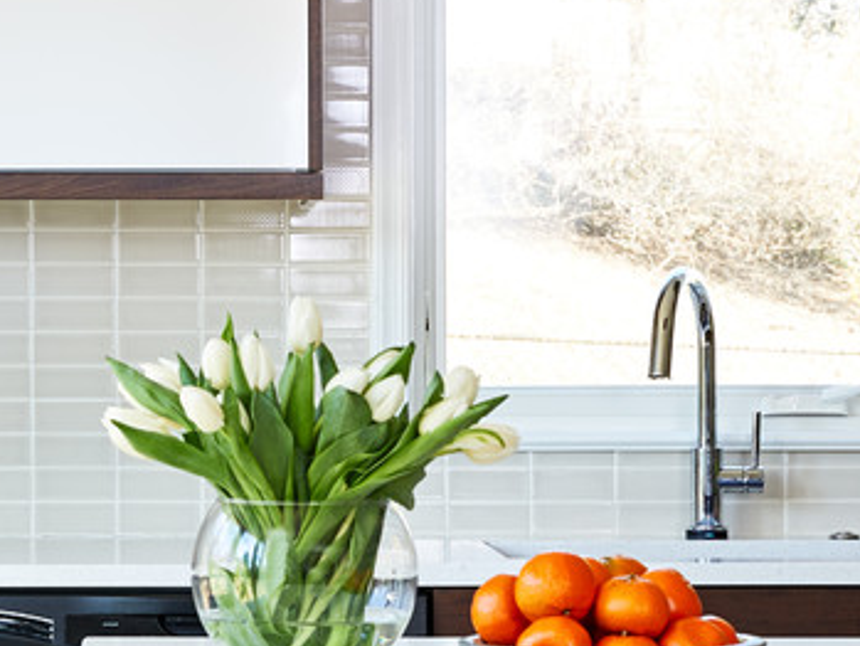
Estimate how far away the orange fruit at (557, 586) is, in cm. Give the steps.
Opposite edges: (514, 586), (598, 586)
Actual size ≈ 7.4 cm
Apparent size = 598 − 514 = 84 px
Focal length ≈ 2360 px
Distance from the camera = focal length × actual size ÷ apparent size = 2360 × 7.4 ÷ 84 = 207.9 cm
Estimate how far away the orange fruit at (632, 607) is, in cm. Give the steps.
Opposite edges: (592, 609), (672, 609)
Actual size ≈ 6.9 cm
Apparent size = 672 − 592 = 80 px
Distance from the camera = focal length × actual size ÷ apparent size = 2360 × 6.9 ÷ 80 = 203.6 cm
